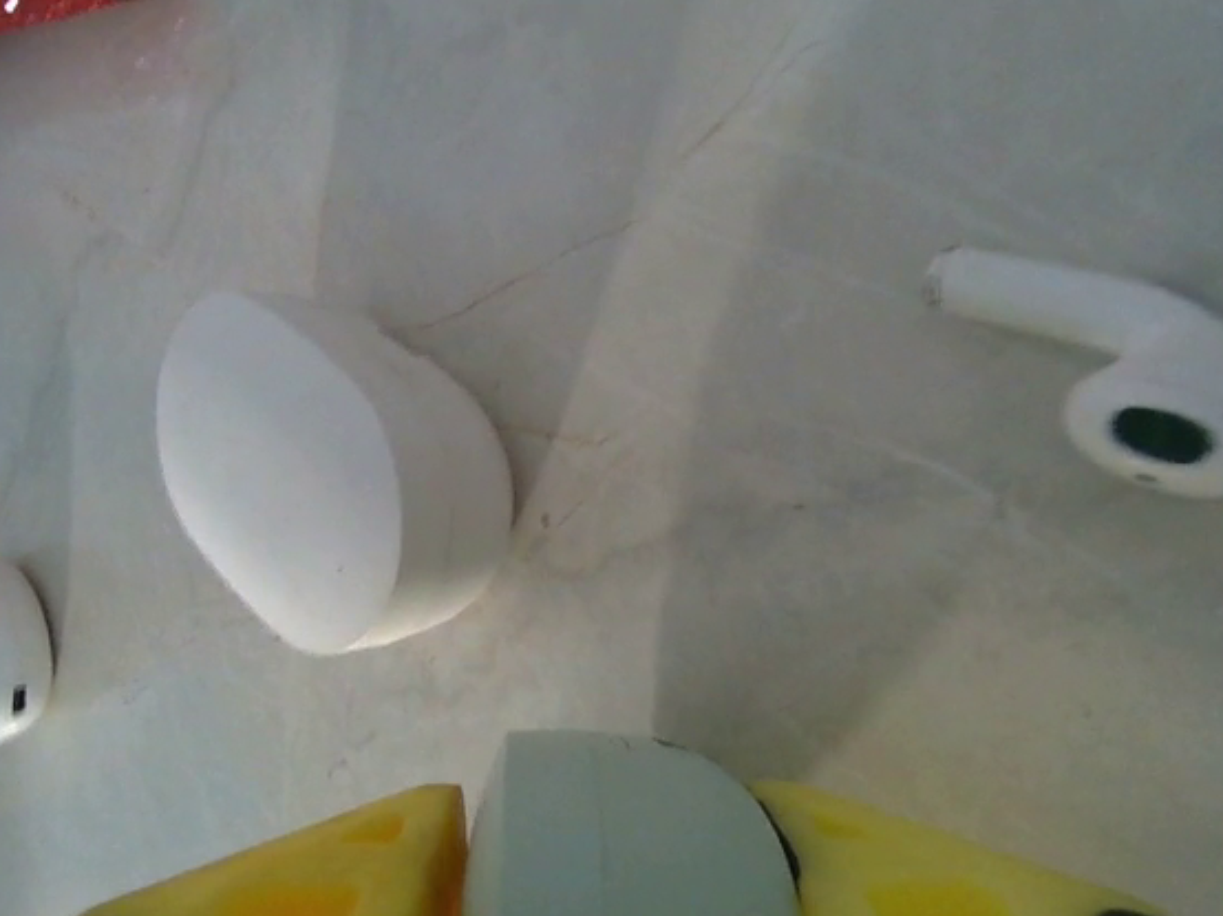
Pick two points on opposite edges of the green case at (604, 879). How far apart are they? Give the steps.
Actual size ≈ 2.7 cm
Opposite edges: (469, 879), (793, 879)
Size in the image = 793 - 469 = 324 px
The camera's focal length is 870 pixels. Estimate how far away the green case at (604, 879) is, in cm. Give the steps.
Depth = focal length · actual size / size in the image = 870 · 2.7 / 324 = 7.2 cm
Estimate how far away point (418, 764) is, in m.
0.142
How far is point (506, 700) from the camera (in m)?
0.128
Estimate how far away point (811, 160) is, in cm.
9.3
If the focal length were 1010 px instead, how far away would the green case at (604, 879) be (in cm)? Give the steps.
Depth = focal length · actual size / size in the image = 1010 · 2.7 / 324 = 8.4 cm
